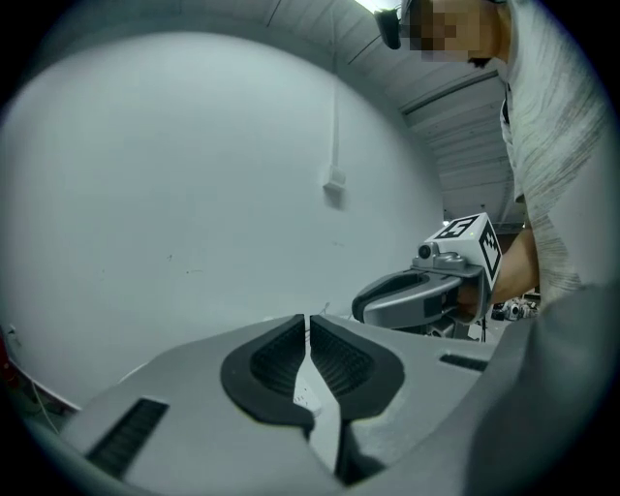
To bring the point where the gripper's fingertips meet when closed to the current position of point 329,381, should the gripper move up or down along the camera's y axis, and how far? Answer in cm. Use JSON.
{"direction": "down", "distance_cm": 4.1}

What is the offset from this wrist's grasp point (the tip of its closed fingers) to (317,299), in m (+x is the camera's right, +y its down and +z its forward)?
(0.025, 0.162, 0.448)

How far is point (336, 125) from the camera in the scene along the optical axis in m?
0.61

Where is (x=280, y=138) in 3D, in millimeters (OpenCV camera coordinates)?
(-108, -409, 477)

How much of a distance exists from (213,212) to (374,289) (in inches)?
17.56

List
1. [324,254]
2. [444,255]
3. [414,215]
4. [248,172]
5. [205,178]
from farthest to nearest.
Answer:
[414,215] → [324,254] → [248,172] → [205,178] → [444,255]

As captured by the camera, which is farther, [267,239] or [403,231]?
[403,231]

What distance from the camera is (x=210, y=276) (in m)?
0.38

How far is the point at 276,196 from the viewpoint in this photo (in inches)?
18.75

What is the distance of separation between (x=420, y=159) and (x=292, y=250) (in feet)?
5.75

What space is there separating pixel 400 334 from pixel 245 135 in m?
0.62

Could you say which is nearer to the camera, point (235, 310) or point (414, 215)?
point (235, 310)

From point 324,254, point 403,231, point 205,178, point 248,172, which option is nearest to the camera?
point 205,178

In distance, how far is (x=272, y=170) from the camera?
467 mm

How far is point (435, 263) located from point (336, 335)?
149mm

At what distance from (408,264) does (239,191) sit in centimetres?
114.8

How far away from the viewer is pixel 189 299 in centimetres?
34.1

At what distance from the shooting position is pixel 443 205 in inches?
64.49

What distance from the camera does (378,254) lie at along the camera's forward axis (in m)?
0.76

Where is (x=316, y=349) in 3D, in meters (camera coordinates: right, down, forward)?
(0.005, 0.077, 0.094)

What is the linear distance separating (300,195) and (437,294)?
1.648 ft

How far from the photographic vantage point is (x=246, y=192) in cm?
42.8

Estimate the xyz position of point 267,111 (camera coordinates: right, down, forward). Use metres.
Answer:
(-0.163, -0.530, 0.446)

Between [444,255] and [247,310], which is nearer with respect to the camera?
[444,255]

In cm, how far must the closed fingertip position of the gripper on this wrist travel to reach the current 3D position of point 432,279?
11.5

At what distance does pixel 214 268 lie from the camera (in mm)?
383

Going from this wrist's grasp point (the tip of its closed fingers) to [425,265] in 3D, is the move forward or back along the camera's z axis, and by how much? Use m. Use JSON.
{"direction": "forward", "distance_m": 0.041}
